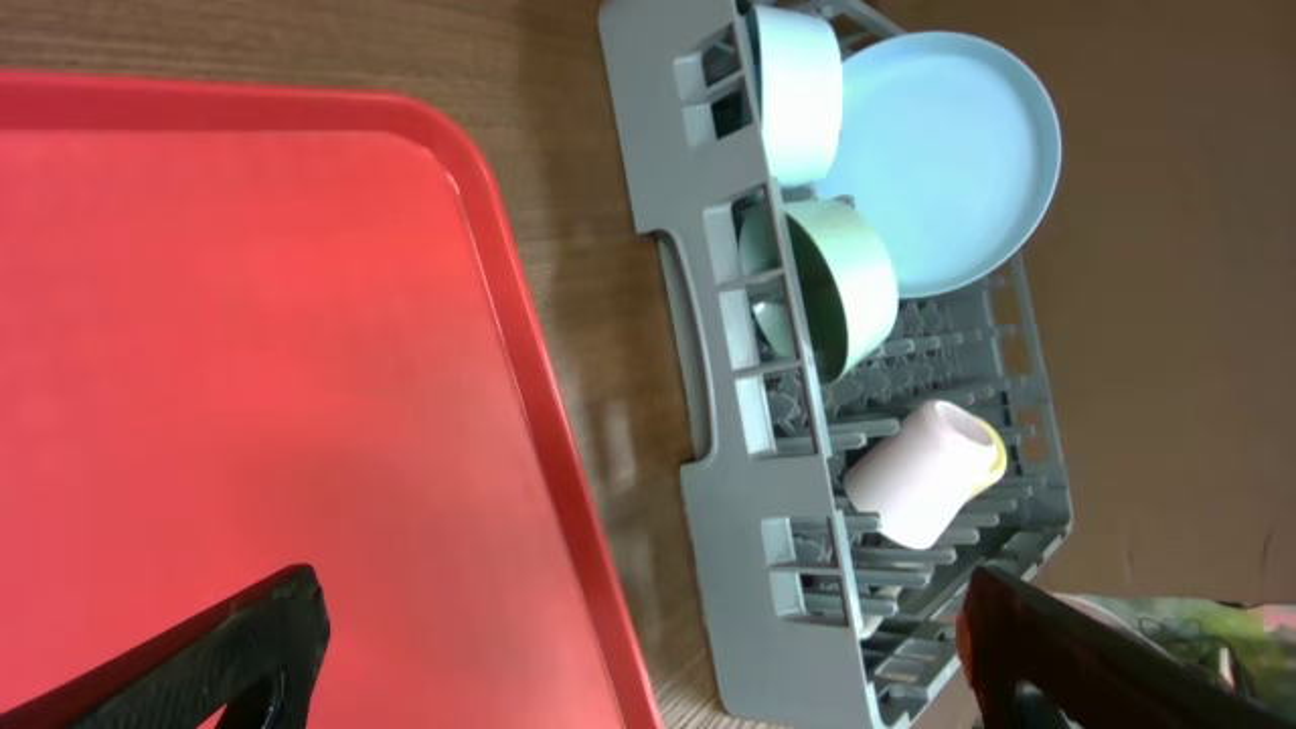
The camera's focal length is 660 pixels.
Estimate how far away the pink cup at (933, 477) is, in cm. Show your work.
Actual span ≈ 6.5 cm
Edges: (892, 435), (963, 508)
Apparent span = sqrt((963 - 892)^2 + (508 - 435)^2) = 102 px
Distance from the camera = focal length * actual span / apparent span = 660 * 6.5 / 102 = 42.1 cm
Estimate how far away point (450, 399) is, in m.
0.314
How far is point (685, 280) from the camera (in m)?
0.399
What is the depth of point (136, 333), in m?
0.232
